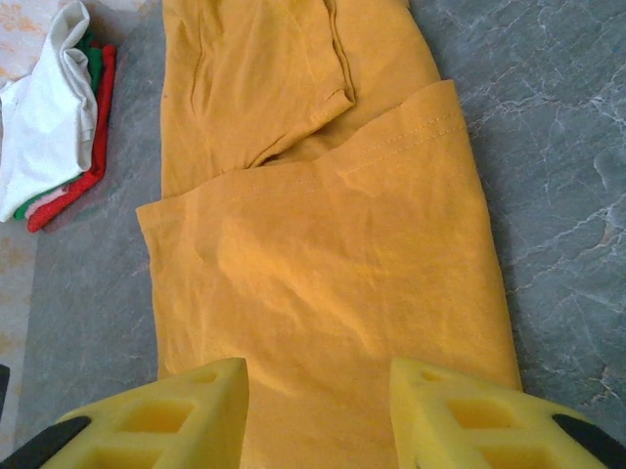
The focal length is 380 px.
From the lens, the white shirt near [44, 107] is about 48 cm away.
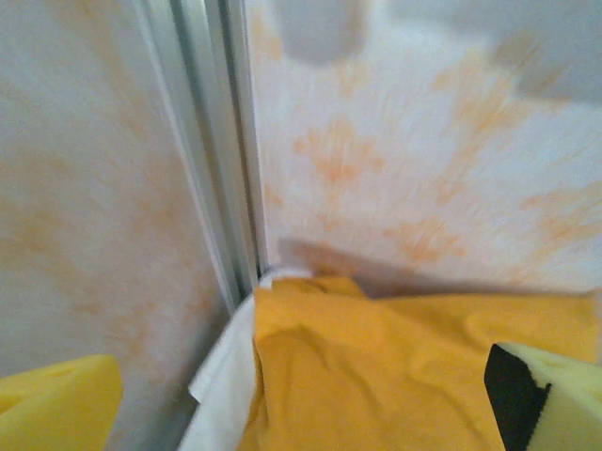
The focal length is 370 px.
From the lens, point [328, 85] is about 20 cm away.
